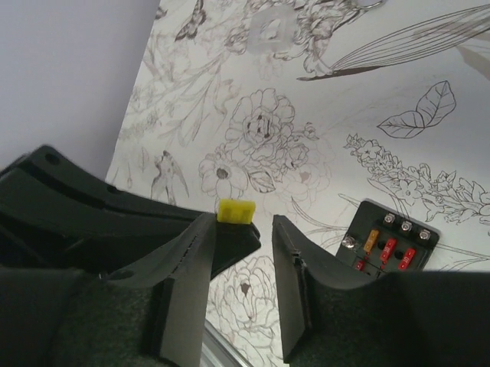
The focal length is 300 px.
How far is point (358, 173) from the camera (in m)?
0.298
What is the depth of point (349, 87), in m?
0.316
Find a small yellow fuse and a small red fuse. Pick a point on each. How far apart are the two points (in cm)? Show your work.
Small yellow fuse: at (235, 212), depth ≈ 16.0 cm
Small red fuse: at (390, 245), depth ≈ 24.3 cm
Offset across the image ≈ 12.7 cm
Depth offset = 24.3 − 16.0 = 8.3 cm
Total distance = √(offset across the image² + depth offset²) = √(12.7² + 8.3²) = 15.2 cm
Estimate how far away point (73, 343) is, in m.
0.038
